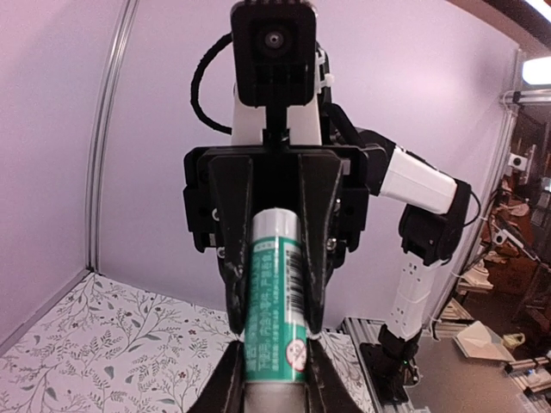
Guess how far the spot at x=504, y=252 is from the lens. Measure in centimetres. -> The depth is 291.3 centimetres.
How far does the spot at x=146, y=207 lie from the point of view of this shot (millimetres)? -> The camera is 686 millimetres from the spot at x=146, y=207.
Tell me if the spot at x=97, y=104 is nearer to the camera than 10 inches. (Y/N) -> N
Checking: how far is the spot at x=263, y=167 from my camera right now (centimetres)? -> About 14.0 centimetres from the camera.
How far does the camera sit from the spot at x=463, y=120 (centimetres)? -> About 63.0 centimetres.
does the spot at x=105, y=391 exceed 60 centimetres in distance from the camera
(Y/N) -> N
